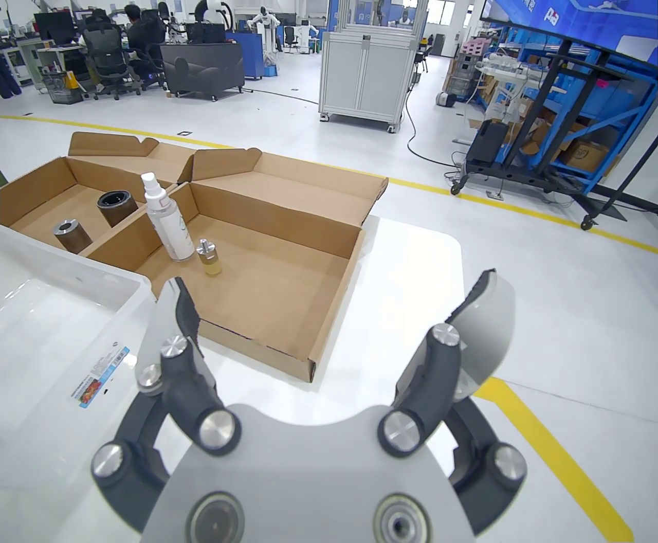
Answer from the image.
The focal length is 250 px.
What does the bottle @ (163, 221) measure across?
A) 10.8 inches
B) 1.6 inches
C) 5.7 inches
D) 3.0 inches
B) 1.6 inches

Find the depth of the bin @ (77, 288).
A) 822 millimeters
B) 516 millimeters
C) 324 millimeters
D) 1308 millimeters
C) 324 millimeters

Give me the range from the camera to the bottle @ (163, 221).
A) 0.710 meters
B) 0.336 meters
B) 0.336 meters

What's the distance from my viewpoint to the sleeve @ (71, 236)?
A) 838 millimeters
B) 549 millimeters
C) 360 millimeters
C) 360 millimeters

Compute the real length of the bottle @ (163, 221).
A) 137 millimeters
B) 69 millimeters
A) 137 millimeters

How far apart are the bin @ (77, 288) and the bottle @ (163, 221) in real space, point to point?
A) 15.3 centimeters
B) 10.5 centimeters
A) 15.3 centimeters

